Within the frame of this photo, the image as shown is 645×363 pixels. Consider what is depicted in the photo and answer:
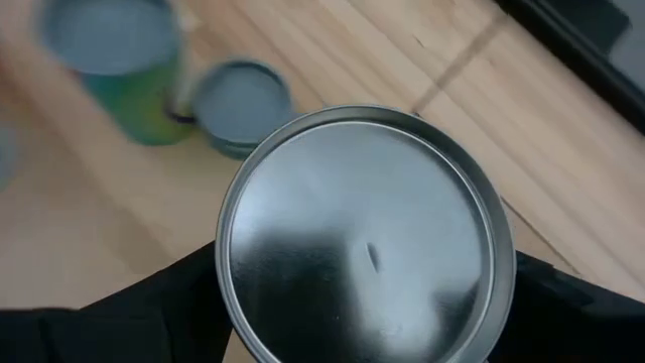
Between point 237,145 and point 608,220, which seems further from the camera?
point 608,220

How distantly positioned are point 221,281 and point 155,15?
0.561 ft

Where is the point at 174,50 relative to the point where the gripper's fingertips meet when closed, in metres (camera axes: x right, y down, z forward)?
(-0.087, -0.088, 0.061)

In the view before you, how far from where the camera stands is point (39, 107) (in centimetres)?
22.6

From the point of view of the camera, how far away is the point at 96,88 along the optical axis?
164 mm

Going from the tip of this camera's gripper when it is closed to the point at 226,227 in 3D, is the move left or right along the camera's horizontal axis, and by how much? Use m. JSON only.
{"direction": "left", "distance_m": 0.030}

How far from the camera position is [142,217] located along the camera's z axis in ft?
0.711

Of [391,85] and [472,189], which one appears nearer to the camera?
[472,189]

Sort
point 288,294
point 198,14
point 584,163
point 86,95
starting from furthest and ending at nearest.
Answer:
1. point 584,163
2. point 198,14
3. point 86,95
4. point 288,294

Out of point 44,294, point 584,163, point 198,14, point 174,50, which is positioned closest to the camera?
point 174,50

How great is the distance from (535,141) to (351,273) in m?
0.301

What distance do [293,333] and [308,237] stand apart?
19 mm

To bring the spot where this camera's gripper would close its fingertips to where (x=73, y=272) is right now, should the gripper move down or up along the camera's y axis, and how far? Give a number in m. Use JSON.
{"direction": "down", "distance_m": 0.036}

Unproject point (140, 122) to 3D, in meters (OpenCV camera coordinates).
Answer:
(-0.110, -0.038, 0.199)

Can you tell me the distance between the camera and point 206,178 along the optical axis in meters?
0.232

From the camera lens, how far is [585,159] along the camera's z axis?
0.298 meters

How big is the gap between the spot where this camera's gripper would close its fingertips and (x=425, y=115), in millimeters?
206

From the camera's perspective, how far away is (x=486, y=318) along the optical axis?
0.070 metres

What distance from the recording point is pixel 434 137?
0.081 metres

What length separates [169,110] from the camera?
0.660ft

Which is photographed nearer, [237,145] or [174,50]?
[174,50]

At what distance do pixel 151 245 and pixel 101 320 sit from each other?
18.9cm

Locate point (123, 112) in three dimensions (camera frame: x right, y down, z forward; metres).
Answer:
(-0.113, -0.041, 0.186)

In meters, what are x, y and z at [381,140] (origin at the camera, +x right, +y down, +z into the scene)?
(0.015, -0.011, 0.079)

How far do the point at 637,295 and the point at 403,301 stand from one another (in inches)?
12.54

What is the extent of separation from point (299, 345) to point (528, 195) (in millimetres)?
279

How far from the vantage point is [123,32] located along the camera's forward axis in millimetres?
173
